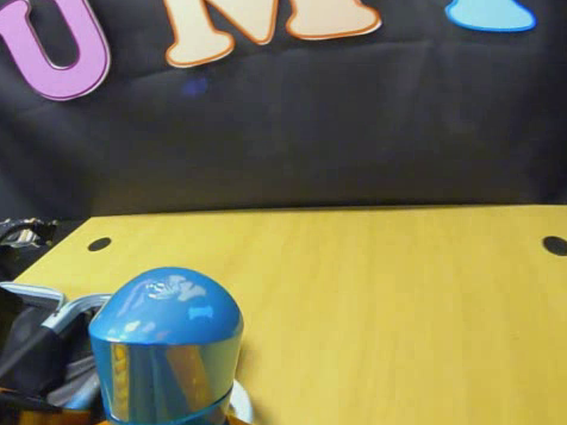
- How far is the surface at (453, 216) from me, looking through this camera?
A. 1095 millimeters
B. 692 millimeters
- B
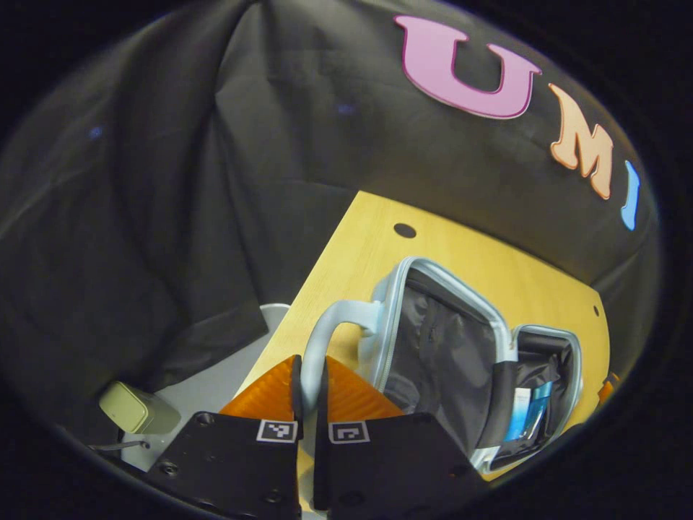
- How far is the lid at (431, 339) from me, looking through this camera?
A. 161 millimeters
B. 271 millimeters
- B
